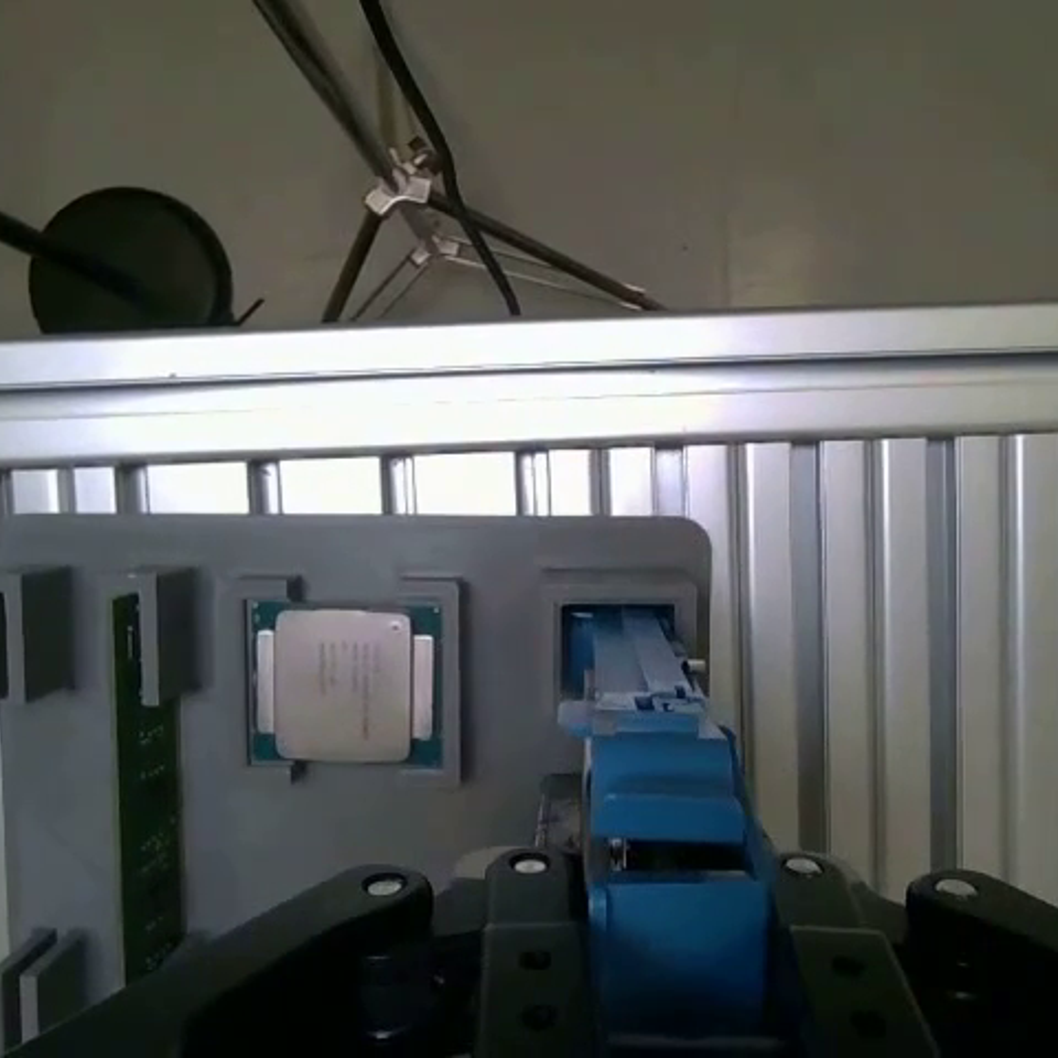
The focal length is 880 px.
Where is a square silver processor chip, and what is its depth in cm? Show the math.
Position in the image: (340, 710)
Edges: (341, 611), (341, 761)
Span in the image = 761 − 611 = 150 px
Physical span ≈ 4.3 cm
Depth = focal length × physical span / span in the image = 880 × 4.3 / 150 = 25.2 cm
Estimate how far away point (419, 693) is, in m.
0.25
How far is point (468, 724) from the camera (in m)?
0.25
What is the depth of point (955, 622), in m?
0.26
